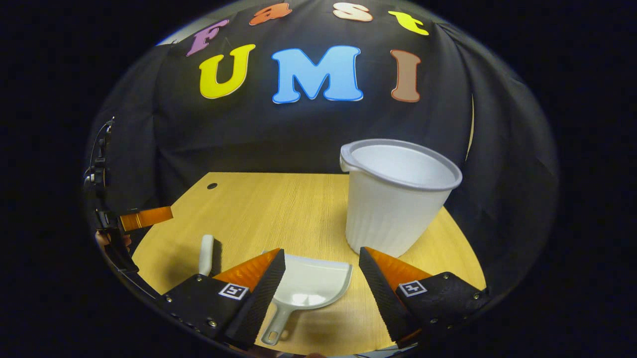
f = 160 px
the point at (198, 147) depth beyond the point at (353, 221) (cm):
32.0
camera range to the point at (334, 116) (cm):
55.5
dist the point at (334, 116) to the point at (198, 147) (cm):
66.4
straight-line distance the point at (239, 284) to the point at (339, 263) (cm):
26.6
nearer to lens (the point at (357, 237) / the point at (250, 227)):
point at (357, 237)
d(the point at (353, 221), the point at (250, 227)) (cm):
29.1
